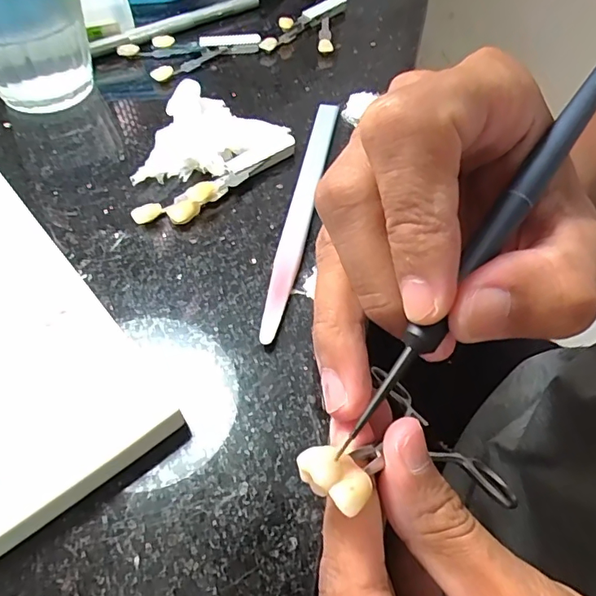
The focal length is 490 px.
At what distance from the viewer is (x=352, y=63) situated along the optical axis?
0.888 feet

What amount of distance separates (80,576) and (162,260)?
0.337 ft

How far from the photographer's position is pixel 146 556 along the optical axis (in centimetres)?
12.4

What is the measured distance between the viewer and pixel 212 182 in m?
0.201

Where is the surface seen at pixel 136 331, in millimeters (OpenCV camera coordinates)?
(-54, 11, 163)

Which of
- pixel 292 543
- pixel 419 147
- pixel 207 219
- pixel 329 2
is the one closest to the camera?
pixel 419 147

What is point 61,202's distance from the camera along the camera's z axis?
0.202 metres

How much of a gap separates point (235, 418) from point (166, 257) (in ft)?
0.230

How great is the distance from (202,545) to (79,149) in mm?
180

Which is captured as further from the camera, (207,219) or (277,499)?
(207,219)

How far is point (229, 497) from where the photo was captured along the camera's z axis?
0.434 ft

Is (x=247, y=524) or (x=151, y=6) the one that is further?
(x=151, y=6)

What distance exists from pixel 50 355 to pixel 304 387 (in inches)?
3.10

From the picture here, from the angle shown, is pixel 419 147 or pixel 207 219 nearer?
pixel 419 147

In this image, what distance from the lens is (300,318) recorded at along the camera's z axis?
0.168 m

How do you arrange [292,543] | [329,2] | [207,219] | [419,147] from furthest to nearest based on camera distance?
[329,2], [207,219], [292,543], [419,147]

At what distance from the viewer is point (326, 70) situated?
0.266 meters

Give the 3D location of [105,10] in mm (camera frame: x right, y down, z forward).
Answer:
(-105, -157, 267)

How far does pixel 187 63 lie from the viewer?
0.265 metres

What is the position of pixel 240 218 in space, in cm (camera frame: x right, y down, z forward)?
(-2.3, -3.2, 19.6)

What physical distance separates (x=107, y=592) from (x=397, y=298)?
0.329 feet

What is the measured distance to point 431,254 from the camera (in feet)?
0.347

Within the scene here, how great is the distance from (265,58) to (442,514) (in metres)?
0.248
